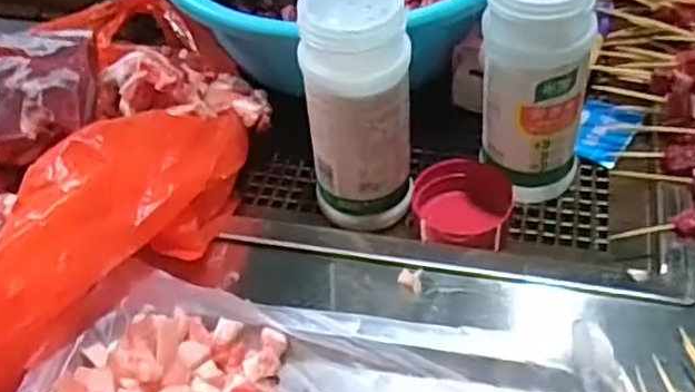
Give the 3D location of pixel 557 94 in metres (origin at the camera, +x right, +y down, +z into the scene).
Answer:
(0.124, -0.060, 0.436)

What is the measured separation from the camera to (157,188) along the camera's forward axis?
0.44 meters

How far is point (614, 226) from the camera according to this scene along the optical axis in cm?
47.7

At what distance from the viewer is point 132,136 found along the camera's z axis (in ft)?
1.44

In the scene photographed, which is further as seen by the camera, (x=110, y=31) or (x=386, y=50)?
(x=110, y=31)

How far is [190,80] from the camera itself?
0.52 metres

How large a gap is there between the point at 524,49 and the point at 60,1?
500 millimetres

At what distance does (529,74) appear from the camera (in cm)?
42.7

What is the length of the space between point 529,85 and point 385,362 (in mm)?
179

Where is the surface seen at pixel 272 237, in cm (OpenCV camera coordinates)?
(-4.8, 2.7, 48.3)

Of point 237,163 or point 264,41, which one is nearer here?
point 237,163

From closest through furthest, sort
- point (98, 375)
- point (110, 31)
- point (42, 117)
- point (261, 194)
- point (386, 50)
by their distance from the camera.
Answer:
point (98, 375) < point (386, 50) < point (42, 117) < point (261, 194) < point (110, 31)

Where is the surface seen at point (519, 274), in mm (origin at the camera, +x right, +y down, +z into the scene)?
(103, 47, 442)

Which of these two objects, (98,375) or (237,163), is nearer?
(98,375)

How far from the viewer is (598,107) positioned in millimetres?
549

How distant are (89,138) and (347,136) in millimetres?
156

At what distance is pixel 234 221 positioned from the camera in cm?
49.1

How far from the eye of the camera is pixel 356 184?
1.536 ft

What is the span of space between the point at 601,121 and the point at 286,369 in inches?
11.74

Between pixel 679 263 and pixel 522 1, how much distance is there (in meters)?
0.18

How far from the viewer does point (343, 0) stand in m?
0.41

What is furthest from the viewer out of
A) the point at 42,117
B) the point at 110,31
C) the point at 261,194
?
the point at 110,31

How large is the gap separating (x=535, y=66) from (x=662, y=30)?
15.6cm
